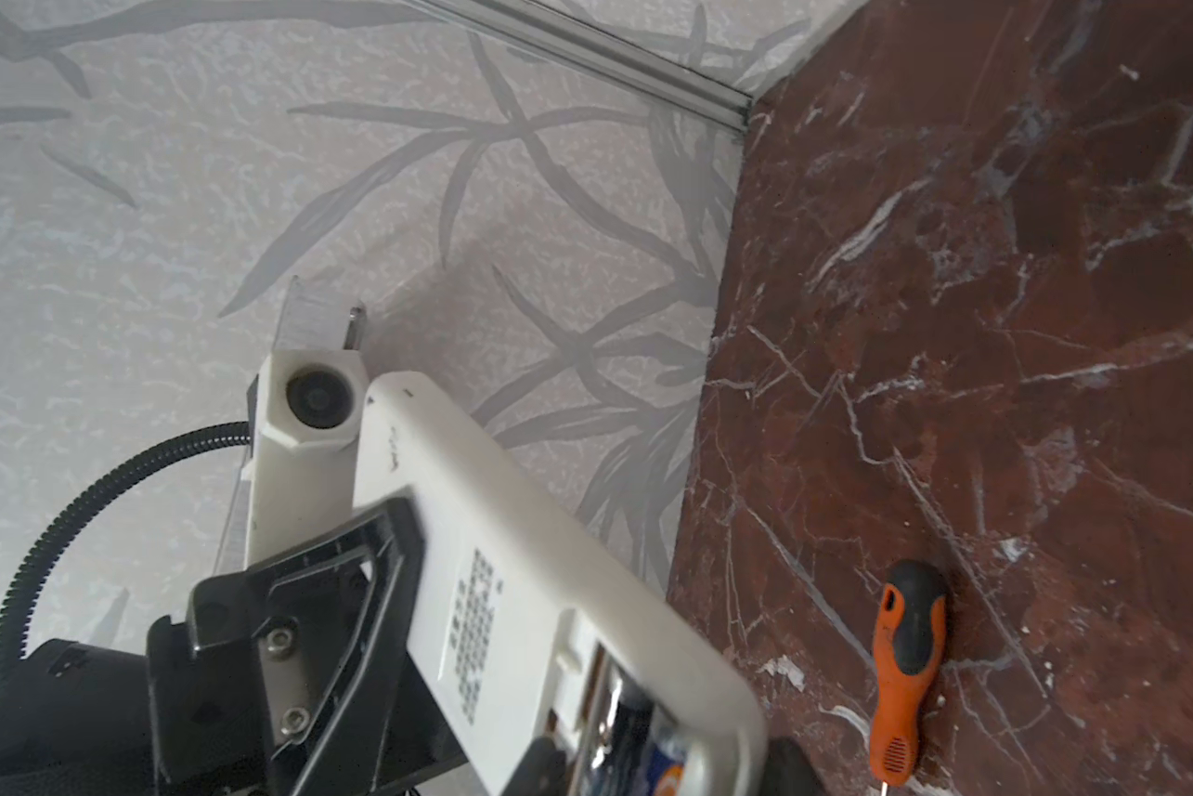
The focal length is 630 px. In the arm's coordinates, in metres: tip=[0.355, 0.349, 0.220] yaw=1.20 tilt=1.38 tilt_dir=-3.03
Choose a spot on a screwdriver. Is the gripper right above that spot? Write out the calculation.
Screwdriver: pixel (914, 596)
Spot straight below the gripper: (646, 764)
Offset right in the picture ≈ -0.127 m (measured in the arm's xy plane; from this camera angle, the point appears right of the landing spot)
Offset up in the picture ≈ 0.085 m
Picture right, in the arm's axes = (cos(yaw), sin(yaw)) = (cos(1.20), sin(1.20)) = (0.362, 0.932)
Picture up, in the arm's axes = (-sin(yaw), cos(yaw)) = (-0.932, 0.362)
Move = offset right × picture right + offset up × picture up = -0.127 × (0.362, 0.932) + 0.085 × (-0.932, 0.362) = (-0.125, -0.088) m
New position = tip + move = (0.355, 0.349) + (-0.125, -0.088) = (0.230, 0.261) m
Length of the move = √((-0.125)² + (-0.088)²) = 0.153 m
Lined up (within 0.02 m)? 0.153 ≥ 0.02, so no
